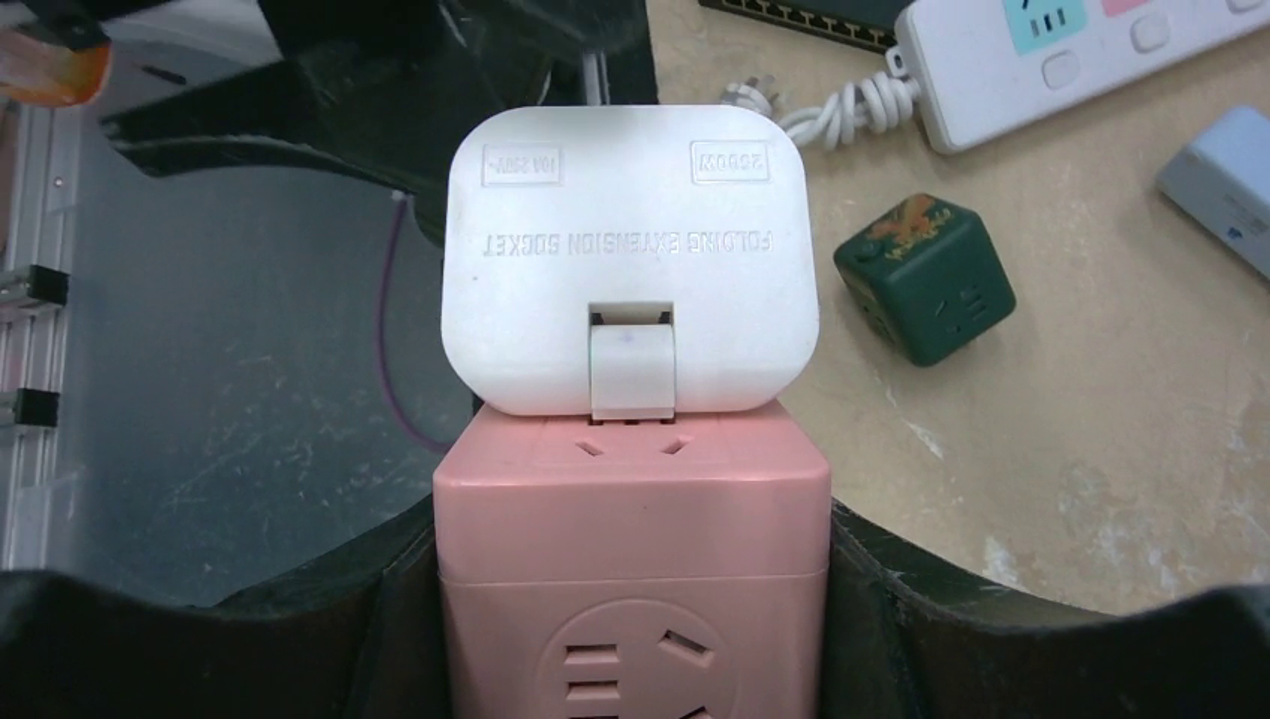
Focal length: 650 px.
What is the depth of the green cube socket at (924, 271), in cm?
31.4
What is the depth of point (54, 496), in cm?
52.3
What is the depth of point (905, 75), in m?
0.35
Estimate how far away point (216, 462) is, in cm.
48.0
